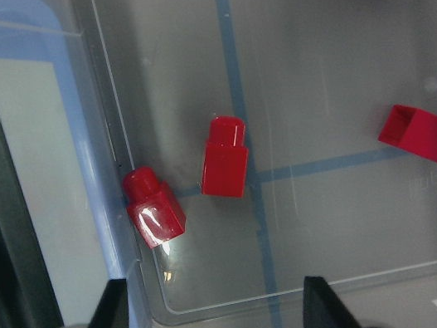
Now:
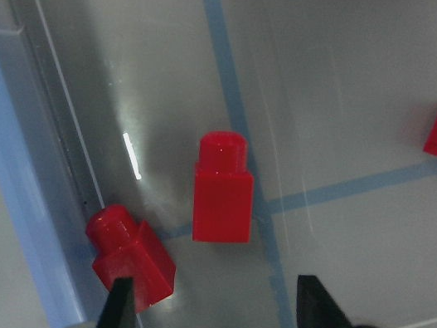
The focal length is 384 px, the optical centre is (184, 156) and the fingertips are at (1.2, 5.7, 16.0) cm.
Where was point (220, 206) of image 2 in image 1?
[222, 170]
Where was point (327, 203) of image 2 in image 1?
[304, 176]
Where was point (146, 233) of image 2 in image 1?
[165, 189]
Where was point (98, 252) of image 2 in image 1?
[130, 199]
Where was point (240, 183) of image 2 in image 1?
[237, 153]
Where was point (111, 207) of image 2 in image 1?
[141, 168]
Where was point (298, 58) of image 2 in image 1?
[289, 65]
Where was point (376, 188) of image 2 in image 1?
[343, 167]
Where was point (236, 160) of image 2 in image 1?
[236, 138]
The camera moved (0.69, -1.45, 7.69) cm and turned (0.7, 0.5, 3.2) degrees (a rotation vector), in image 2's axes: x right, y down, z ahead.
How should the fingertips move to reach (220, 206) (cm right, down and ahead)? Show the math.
Same point in image 1: (222, 170)
Lens distortion: small
Corrected for the turn = (222, 170) rotated by (-0.7, -0.5, -3.2) degrees = (219, 173)
Shift in y = 173 - 206 = -33 px
Pixels from centre = 173 - 156 = 17 px
Depth = (focal length × move down - pixels from centre × move ahead) / shift = (384 × (-1.45) - 17 × 7.69) / (-33) = (-556.8 - 130.73) / (-33) = -687.53 / (-33) = 20.8 cm
Right of the camera = (x - centre x) × depth / focal length = (220 - 184) × 20.8 / 384 = 2.0 cm
Down from the camera = (y - centre y) × depth / focal length = (206 - 156) × 20.8 / 384 = 2.7 cm
Offset = (right, down, depth) - fingertips = (2.0, 2.7, 20.8) - (1.2, 5.7, 16.0) = (0.8, -3.0, 4.8) cm
Between the fingers? no
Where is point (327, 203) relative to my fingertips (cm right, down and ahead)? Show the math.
Same point in image 1: (304, 176)
Lens distortion: small
Corrected for the turn = (304, 176) rotated by (-0.7, -0.5, -3.2) degrees = (301, 174)
Shift in y = 174 - 203 = -29 px
Pixels from centre = 174 - 156 = 18 px
Depth = (focal length × move down - pixels from centre × move ahead) / shift = (384 × (-1.45) - 18 × 7.69) / (-29) = (-556.8 - 138.42) / (-29) = -695.22 / (-29) = 24.0 cm
Right of the camera = (x - centre x) × depth / focal length = (327 - 184) × 24.0 / 384 = 8.9 cm
Down from the camera = (y - centre y) × depth / focal length = (203 - 156) × 24.0 / 384 = 2.9 cm
Offset = (right, down, depth) - fingertips = (8.9, 2.9, 24.0) - (1.2, 5.7, 16.0) = (7.7, -2.8, 8.0) cm
Between the fingers? no
